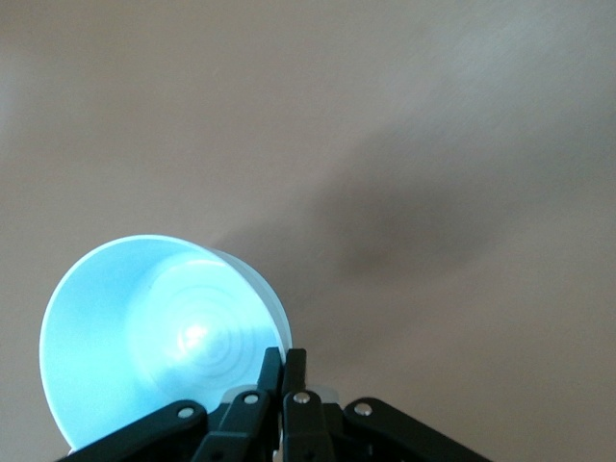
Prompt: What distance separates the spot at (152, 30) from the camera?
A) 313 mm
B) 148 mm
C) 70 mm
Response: A)

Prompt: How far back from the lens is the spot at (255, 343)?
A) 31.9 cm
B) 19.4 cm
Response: B)

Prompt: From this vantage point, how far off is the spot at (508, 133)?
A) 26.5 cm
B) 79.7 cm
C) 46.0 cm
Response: A)

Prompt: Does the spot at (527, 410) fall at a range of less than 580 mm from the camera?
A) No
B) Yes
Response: B)

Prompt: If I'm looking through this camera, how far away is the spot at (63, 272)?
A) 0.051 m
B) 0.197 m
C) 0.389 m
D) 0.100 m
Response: C)

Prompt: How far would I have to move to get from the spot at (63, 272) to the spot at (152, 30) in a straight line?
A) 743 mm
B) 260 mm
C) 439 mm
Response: B)

